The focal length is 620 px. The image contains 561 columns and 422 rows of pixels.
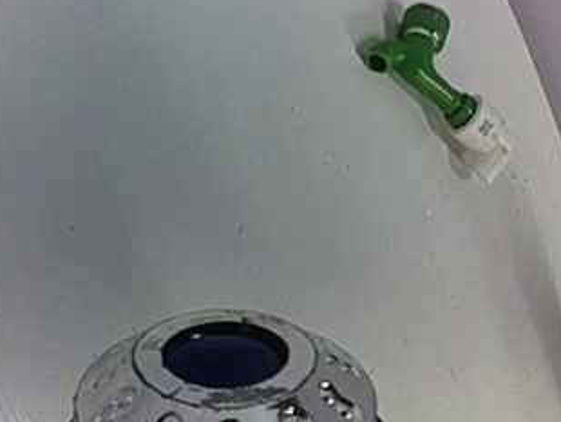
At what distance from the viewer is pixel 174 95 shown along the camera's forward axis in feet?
1.038

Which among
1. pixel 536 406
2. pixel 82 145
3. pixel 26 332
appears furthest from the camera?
pixel 536 406

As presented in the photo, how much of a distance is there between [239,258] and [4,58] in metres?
0.157

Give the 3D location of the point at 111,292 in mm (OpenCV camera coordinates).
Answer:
(-76, 38, 273)

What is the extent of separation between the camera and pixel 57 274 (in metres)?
0.257

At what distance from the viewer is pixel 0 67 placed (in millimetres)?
253

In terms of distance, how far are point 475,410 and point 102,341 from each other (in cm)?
31.1

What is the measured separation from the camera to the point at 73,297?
261 millimetres

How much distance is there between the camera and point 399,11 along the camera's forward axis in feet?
1.579

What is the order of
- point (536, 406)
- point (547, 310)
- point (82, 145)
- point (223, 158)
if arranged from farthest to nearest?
point (547, 310) > point (536, 406) > point (223, 158) > point (82, 145)

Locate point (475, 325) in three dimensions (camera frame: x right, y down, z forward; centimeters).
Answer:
(15.4, 9.2, 46.9)

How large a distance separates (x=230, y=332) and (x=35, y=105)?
222 mm

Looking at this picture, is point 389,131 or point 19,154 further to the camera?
point 389,131

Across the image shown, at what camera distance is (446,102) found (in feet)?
1.484

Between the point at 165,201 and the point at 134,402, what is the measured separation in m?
0.241

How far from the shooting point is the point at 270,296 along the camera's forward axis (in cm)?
33.6

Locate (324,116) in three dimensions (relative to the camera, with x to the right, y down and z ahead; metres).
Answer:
(0.029, -0.060, 0.394)

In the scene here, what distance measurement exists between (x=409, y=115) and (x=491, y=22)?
0.224 meters

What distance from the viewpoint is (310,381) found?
0.230 feet

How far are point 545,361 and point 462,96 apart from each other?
0.273 meters

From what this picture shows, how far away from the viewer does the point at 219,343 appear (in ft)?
0.253

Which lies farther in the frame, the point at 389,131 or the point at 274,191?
the point at 389,131

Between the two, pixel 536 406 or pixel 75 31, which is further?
pixel 536 406
